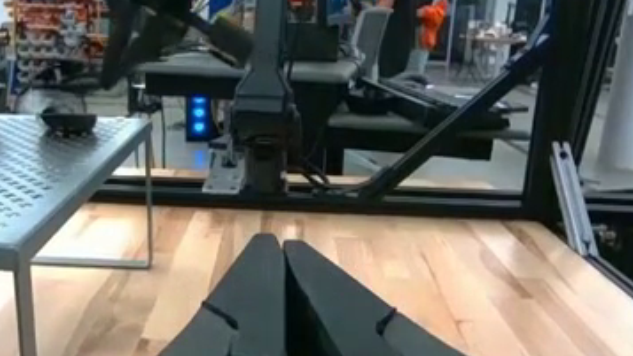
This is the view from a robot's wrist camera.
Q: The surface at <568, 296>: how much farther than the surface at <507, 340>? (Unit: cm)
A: 8.5 cm
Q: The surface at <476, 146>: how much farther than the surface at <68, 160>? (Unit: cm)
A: 61.9 cm
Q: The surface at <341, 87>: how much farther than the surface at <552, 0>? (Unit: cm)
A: 34.2 cm
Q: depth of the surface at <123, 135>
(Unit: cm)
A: 46.1 cm
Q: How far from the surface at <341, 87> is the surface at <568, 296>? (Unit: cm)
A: 58.5 cm
